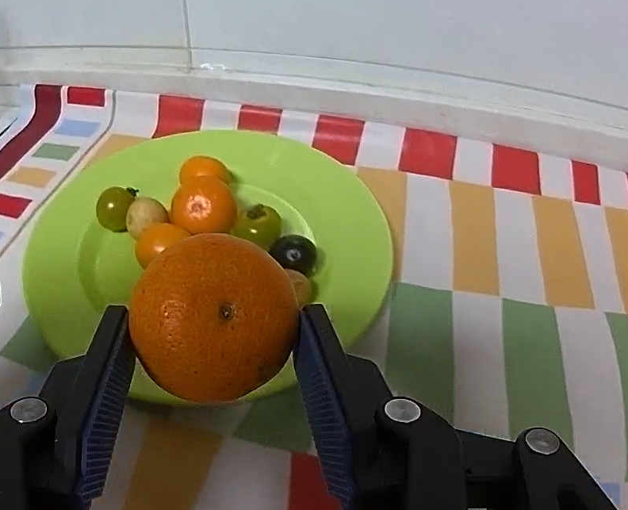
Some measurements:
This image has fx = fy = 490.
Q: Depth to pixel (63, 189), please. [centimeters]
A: 33.0 centimeters
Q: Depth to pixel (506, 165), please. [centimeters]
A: 36.6 centimeters
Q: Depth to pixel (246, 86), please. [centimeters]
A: 37.4 centimeters
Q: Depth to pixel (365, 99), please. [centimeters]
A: 36.7 centimeters
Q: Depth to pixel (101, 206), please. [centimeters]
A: 28.2 centimeters
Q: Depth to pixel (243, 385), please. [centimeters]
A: 10.5 centimeters
